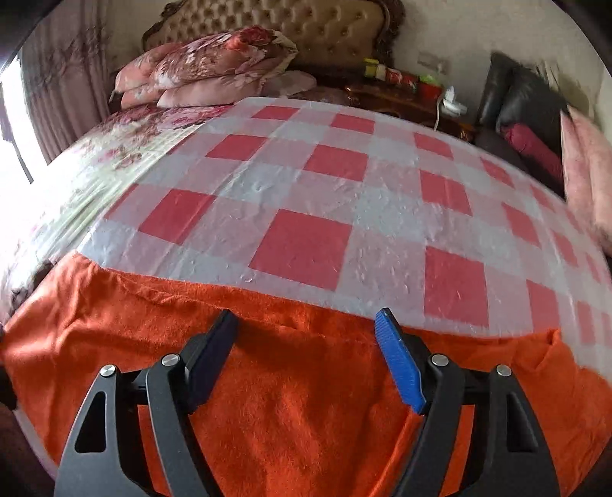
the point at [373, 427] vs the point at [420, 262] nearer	point at [373, 427]
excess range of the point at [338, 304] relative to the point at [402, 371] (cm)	5.7
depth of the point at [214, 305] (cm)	13.0
